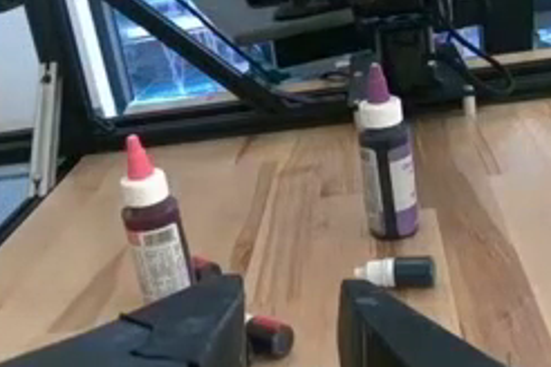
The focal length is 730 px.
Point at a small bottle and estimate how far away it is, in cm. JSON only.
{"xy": [151, 204], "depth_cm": 42.3}
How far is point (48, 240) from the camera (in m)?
0.603
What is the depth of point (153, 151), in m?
0.770
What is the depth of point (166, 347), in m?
0.074
